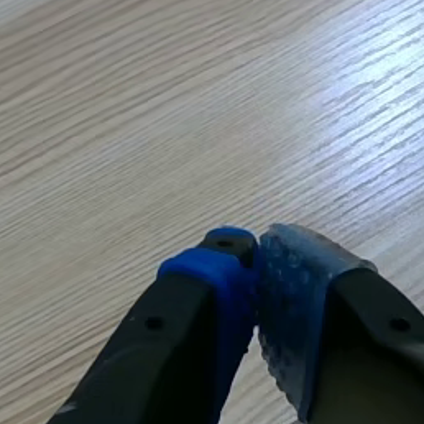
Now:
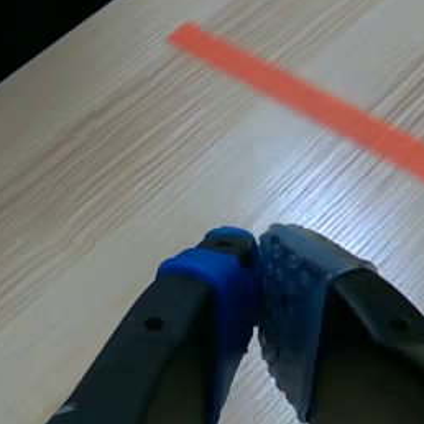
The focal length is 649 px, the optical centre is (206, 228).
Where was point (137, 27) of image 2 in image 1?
out of view
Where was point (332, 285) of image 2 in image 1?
on the gripper
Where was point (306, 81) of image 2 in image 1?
out of view
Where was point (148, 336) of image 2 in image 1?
on the gripper
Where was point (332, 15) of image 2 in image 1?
out of view
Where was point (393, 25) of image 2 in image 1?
out of view
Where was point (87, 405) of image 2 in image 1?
on the gripper
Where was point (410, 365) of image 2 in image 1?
on the gripper
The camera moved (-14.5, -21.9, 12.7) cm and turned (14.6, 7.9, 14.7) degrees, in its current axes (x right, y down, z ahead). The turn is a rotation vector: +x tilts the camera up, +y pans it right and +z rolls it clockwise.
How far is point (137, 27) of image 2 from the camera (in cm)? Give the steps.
Match in image 1: out of view, so can't triangulate
Depth ~ 40.8 cm
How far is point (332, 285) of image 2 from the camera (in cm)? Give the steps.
Match in image 1: it moves with the camera, so can't triangulate
Depth ~ 8.7 cm
